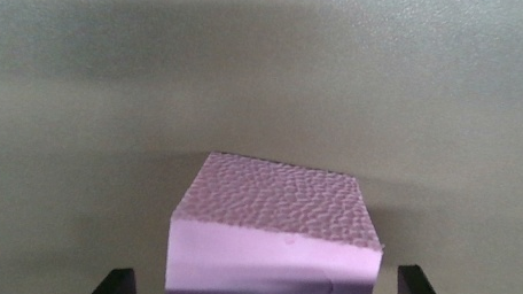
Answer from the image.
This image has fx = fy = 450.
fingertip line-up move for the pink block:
0.4 cm to the right, 2.6 cm up
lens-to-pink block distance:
12.3 cm
